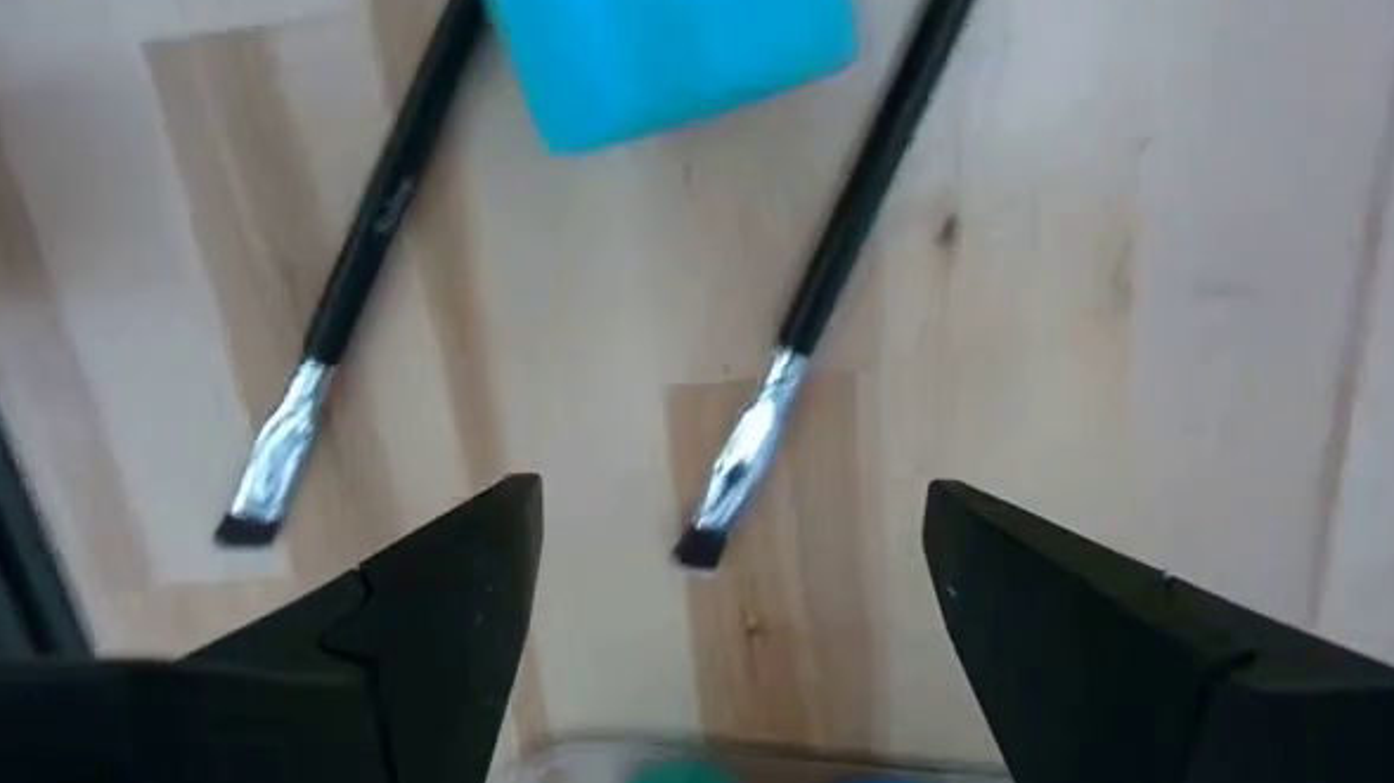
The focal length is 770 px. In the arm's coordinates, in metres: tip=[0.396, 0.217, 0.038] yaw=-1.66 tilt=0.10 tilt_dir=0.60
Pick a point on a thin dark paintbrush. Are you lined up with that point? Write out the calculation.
Thin dark paintbrush: at (744, 460)
Where the gripper would land: (730, 406)
Error right in the picture ≈ 0.003 m
Error up in the picture ≈ -0.011 m
Picture right, in the arm's axes = (cos(yaw), sin(yaw)) = (cos(-1.66), sin(-1.66)) = (-0.089, -0.996)
Picture up, in the arm's axes = (-sin(yaw), cos(yaw)) = (0.996, -0.089)
Move = error right · picture right + error up · picture up = 0.003 · (-0.089, -0.996) + (-0.011) · (0.996, -0.089) = (-0.011, -0.002) m
Goal = tip + move = (0.396, 0.217) + (-0.011, -0.002) = (0.385, 0.215) m
Length of the move = √((-0.011)² + (-0.002)²) = 0.011 m
Lined up (within 0.02 m)? 0.011 < 0.02, so yes
